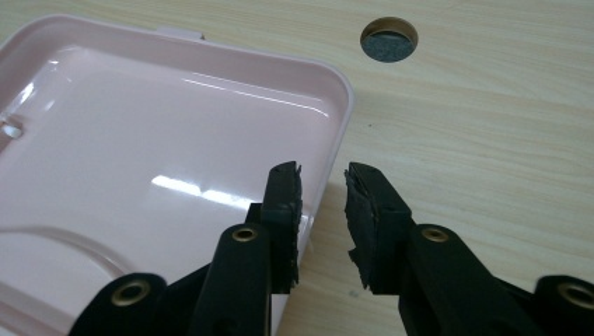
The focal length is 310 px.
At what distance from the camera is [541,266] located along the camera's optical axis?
0.20m

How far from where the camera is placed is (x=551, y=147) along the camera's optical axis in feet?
0.72

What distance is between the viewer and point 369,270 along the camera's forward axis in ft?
0.26

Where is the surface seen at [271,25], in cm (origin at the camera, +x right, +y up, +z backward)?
(-2.5, 13.7, -29.4)

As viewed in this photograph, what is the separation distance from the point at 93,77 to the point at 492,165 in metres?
0.29

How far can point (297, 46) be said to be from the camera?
0.924ft

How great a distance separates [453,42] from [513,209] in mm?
145

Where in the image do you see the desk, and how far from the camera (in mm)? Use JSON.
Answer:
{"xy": [388, 39], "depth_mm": 277}

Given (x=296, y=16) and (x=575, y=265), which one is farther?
(x=296, y=16)

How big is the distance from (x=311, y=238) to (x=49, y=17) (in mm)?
227

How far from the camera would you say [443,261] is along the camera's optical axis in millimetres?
61

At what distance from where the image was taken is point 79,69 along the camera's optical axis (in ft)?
0.71

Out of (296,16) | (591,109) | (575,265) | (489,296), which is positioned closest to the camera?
(489,296)

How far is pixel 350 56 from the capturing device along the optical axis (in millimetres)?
269

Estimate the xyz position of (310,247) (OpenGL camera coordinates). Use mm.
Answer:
(10, -59, -224)

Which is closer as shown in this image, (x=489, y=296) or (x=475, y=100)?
(x=489, y=296)

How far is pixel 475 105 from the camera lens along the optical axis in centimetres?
23.7

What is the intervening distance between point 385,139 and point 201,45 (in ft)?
0.49
